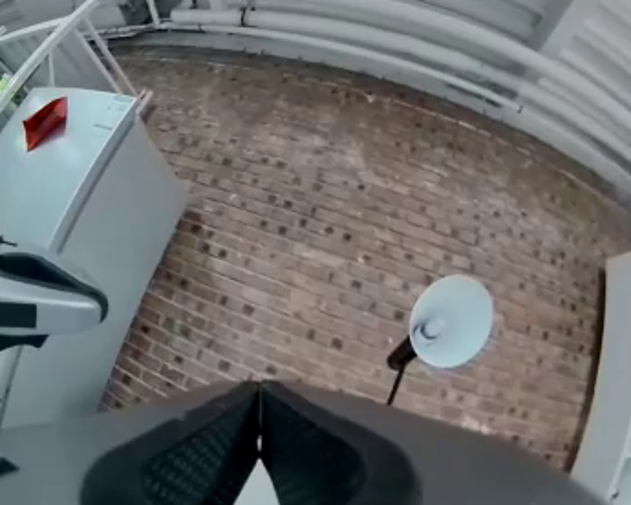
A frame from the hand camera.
In the comparison between pixel (x=421, y=118) and pixel (x=213, y=269), the closer to the camera is pixel (x=213, y=269).
From the viewpoint of this photo, pixel (x=394, y=61) is 123.8 cm away.
Depth-wise, pixel (x=364, y=107) exceeds pixel (x=235, y=253) by 25.6 cm.
The z-distance from the camera to pixel (x=277, y=196) is 115.9 cm.
From the viewpoint of this photo, pixel (x=260, y=19) is 112.5 cm away.
The distance separating pixel (x=260, y=19) and pixel (x=235, y=253) is roughly 119.9 cm.
